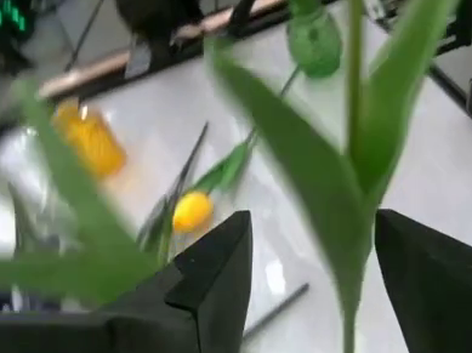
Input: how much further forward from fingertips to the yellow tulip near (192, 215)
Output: About 27.1 centimetres, forward only.
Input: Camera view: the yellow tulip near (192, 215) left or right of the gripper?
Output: Easy: left.
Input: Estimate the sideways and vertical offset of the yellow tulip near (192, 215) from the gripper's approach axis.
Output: It's 9.8 centimetres to the left and 13.5 centimetres down in the gripper's frame.
